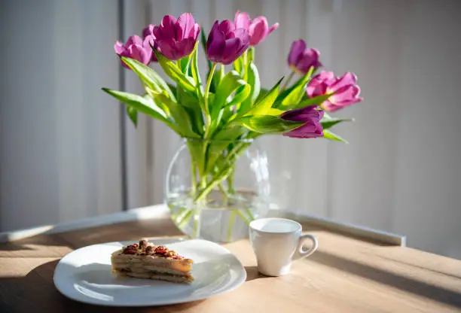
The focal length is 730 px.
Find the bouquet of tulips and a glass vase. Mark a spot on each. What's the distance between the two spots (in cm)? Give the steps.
Bouquet of tulips: pixel (227, 92), depth ≈ 107.6 cm
Glass vase: pixel (217, 188), depth ≈ 116.2 cm
Gap in the image plane ≈ 14.5 cm
Depth gap = 116.2 − 107.6 = 8.6 cm
Total distance = √(gap in the image plane² + depth gap²) = √(14.5² + 8.6²) = 16.9 cm
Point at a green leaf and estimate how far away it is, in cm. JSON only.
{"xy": [142, 106], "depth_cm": 112.3}
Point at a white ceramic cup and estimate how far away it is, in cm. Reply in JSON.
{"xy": [278, 244], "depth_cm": 101.9}
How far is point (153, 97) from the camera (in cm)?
112.8
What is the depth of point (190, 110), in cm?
113.4
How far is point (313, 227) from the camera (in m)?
1.281
